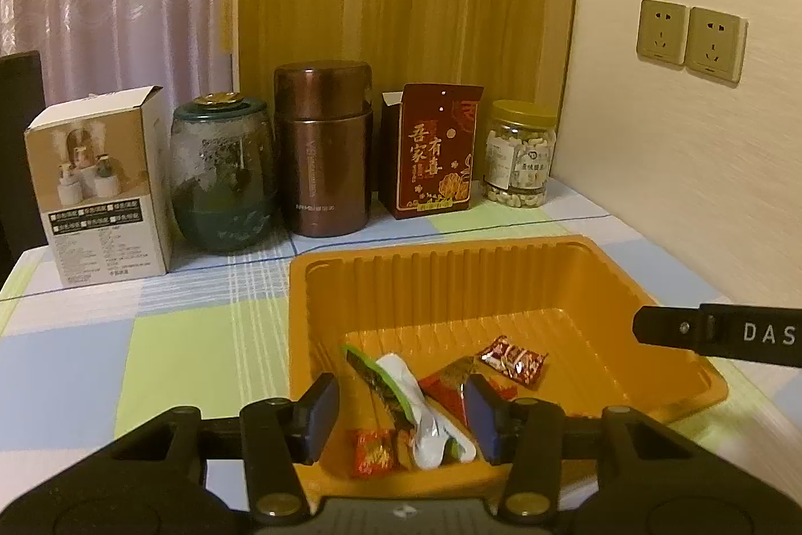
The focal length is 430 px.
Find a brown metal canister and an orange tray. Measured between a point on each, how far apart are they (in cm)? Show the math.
Brown metal canister: pixel (327, 147), depth ≈ 43.3 cm
Orange tray: pixel (585, 284), depth ≈ 35.9 cm
Offset in the image plane ≈ 28.4 cm
Depth offset = 43.3 - 35.9 = 7.4 cm
Distance = √(offset in the image plane² + depth offset²) = √(28.4² + 7.4²) = 29.3 cm
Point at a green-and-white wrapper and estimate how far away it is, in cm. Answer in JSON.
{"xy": [415, 402], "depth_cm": 26.2}
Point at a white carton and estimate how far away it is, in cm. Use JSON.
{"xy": [102, 186], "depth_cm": 32.3}
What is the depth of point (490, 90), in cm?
57.5
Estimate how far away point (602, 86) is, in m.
0.550
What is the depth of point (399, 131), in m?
0.461
